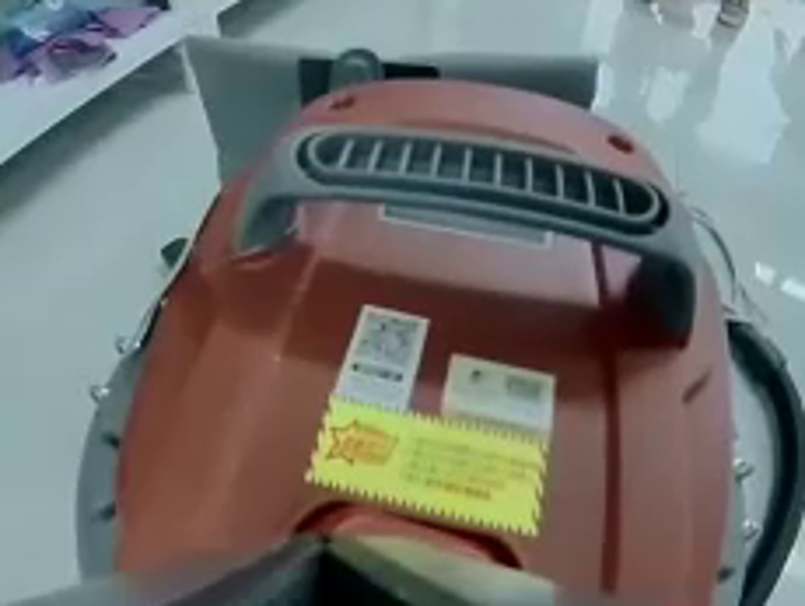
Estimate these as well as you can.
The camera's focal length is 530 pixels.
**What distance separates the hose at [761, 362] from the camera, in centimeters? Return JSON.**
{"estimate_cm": 59}

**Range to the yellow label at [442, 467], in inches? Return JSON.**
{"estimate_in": 5}

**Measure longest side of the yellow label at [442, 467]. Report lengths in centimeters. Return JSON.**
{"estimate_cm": 6}

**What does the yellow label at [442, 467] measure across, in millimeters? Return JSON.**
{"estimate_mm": 26}

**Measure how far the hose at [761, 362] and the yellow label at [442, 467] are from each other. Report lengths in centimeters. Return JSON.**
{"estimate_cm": 71}

